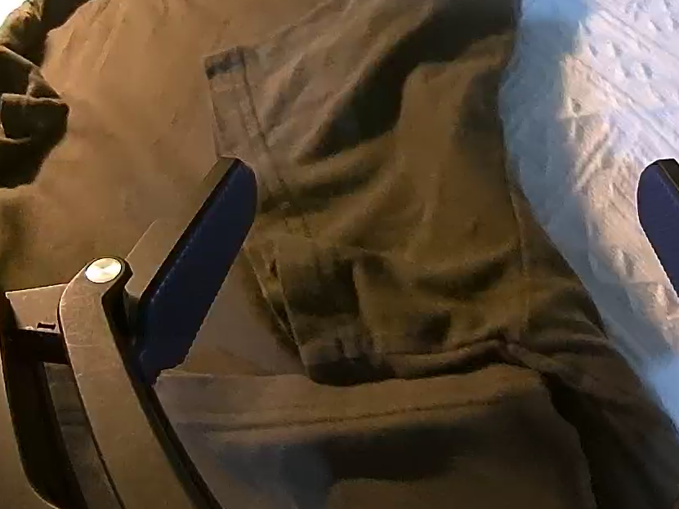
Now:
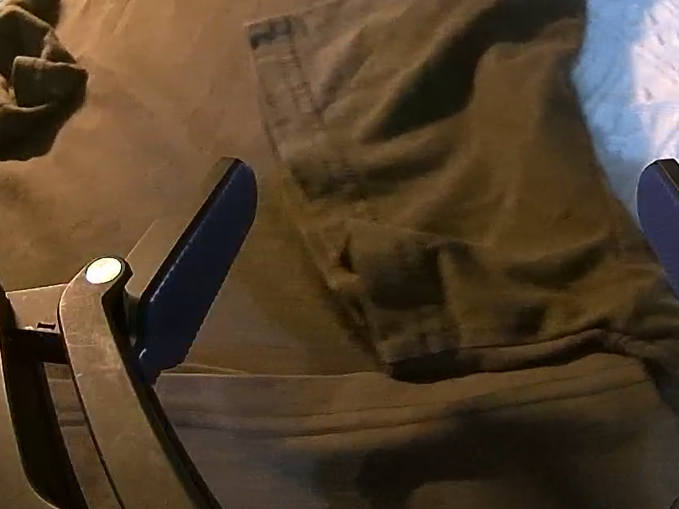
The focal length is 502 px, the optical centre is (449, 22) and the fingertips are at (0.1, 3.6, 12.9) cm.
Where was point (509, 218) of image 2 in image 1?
[425, 232]
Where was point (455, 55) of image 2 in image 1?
[381, 77]
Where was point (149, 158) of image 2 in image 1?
[121, 184]
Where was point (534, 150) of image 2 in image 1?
[451, 166]
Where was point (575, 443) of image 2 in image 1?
[478, 450]
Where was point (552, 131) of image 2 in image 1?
[469, 148]
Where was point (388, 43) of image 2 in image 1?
[326, 68]
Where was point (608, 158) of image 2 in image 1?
[528, 171]
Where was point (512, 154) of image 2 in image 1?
[433, 170]
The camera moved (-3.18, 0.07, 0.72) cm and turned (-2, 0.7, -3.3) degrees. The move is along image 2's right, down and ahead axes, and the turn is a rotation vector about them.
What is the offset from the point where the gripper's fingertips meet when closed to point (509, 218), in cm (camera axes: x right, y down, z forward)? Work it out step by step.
Same point in image 1: (425, 232)
Lens distortion: small
With the camera's turn undone = (425, 232) rotated by (2, -0.7, 3.3) degrees = (408, 210)
Shift in x = 408 - 509 = -101 px
Pixels from centre = 408 - 449 = -41 px
Depth = (focal length * move right - pixels from centre * move ahead) / shift = (502 * (-3.18) - (-41) * 0.72) / (-101) = (-1596.36 - (-29.52)) / (-101) = -1566.84 / (-101) = 15.5 cm
Right of the camera ≈ 2.0 cm
Down from the camera ≈ 6.4 cm
Offset = (right, down, depth) - fingertips = (2.0, 6.4, 15.5) - (0.1, 3.6, 12.9) = (1.9, 2.8, 2.6) cm
Between the fingers? no
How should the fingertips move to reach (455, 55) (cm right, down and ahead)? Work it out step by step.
Same point in image 1: (381, 77)
Lens distortion: small
With the camera's turn undone = (381, 77) rotated by (2, -0.7, 3.3) degrees = (372, 55)
Shift in x = 372 - 455 = -83 px
Pixels from centre = 372 - 449 = -77 px
Depth = (focal length * move right - pixels from centre * move ahead) / shift = (502 * (-3.18) - (-77) * 0.72) / (-83) = (-1596.36 - (-55.44)) / (-83) = -1540.92 / (-83) = 18.6 cm
Right of the camera = (x - centre x) * depth / focal length = (455 - 449) * 18.6 / 502 = 0.2 cm
Down from the camera = (y - centre y) * depth / focal length = (55 - 22) * 18.6 / 502 = 1.2 cm
Offset = (right, down, depth) - fingertips = (0.2, 1.2, 18.6) - (0.1, 3.6, 12.9) = (0.1, -2.4, 5.7) cm
Between the fingers? no
